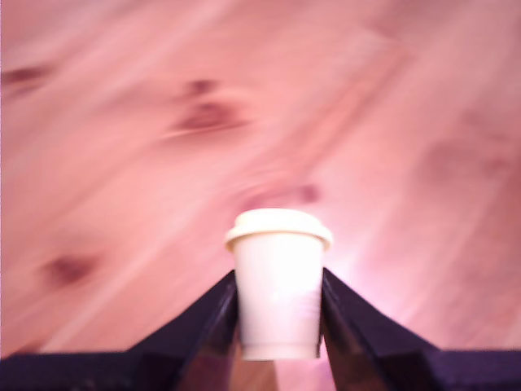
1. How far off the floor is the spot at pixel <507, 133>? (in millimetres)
0
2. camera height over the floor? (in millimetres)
210
